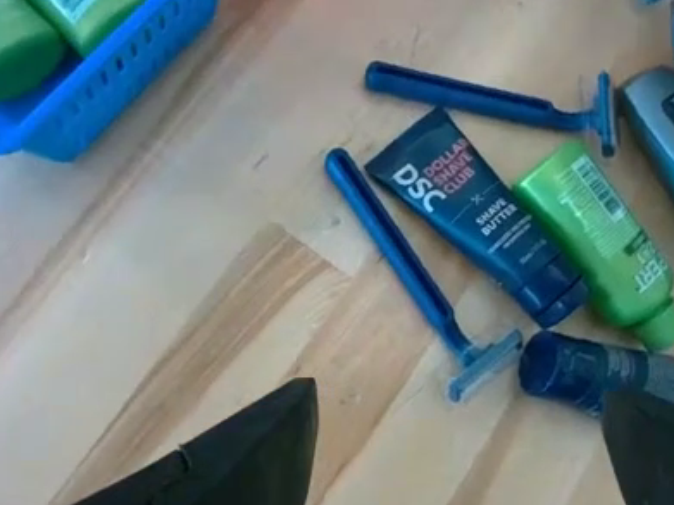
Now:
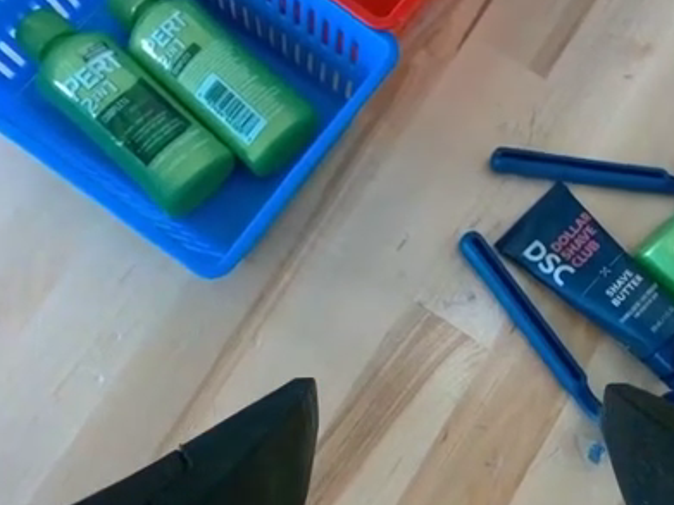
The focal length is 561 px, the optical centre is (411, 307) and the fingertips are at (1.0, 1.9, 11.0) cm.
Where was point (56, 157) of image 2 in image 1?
out of view
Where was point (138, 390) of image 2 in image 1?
out of view
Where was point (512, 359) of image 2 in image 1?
[376, 290]
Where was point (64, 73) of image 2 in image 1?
out of view
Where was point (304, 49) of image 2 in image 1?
out of view
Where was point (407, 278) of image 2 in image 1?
[264, 196]
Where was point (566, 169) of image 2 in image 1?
[446, 91]
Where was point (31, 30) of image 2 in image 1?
out of view
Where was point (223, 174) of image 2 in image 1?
[48, 62]
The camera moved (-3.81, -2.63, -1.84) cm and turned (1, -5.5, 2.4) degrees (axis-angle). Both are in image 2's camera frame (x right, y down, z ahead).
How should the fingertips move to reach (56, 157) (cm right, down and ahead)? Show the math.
In image 1: out of view, so can't triangulate
Depth by eye ~ 19.1 cm
Right of the camera ~ -12.3 cm
Down from the camera ~ -5.2 cm
From the fingertips = (right, down, depth) - fingertips = (-12.3, -5.2, 19.1) - (1.0, 1.9, 11.0) = (-13.3, -7.1, 8.1) cm
Between the fingers? no
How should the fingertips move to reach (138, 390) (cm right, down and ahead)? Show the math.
In image 1: out of view, so can't triangulate
Depth by eye ~ 23.8 cm
Right of the camera = (x - centre x) * depth / focal length = (138 - 411) * 23.8 / 561 = -11.6 cm
Down from the camera = (y - centre y) * depth / focal length = (390 - 307) * 23.8 / 561 = 3.5 cm
From the fingertips = (right, down, depth) - fingertips = (-11.6, 3.5, 23.8) - (1.0, 1.9, 11.0) = (-12.6, 1.6, 12.8) cm
Between the fingers? no
